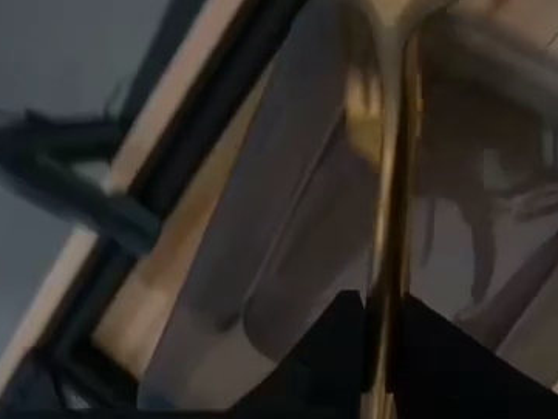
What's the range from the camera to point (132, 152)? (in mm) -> Roughly 259 mm.
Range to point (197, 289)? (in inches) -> Roughly 10.7 in.
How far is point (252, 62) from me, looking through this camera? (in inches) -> Roughly 9.0 in.
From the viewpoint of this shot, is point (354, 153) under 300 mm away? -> Yes.
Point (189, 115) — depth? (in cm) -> Roughly 24.5 cm.
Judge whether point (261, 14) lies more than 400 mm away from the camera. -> No.
